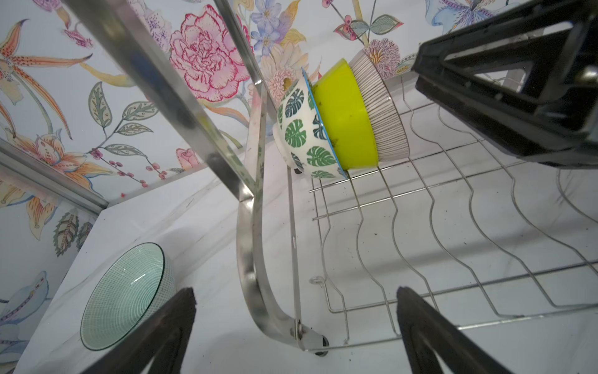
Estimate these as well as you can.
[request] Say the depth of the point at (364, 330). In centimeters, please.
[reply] About 20.3 cm from the camera.
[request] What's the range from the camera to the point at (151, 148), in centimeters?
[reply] Depth: 46.8 cm.
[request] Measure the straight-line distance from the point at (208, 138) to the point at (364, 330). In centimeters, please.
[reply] It's about 21.4 cm.
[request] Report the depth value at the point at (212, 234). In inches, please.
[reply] Its depth is about 13.4 in.
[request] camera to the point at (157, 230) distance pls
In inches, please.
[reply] The camera is 15.5 in from the point at (157, 230).
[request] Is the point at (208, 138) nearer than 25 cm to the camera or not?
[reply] yes
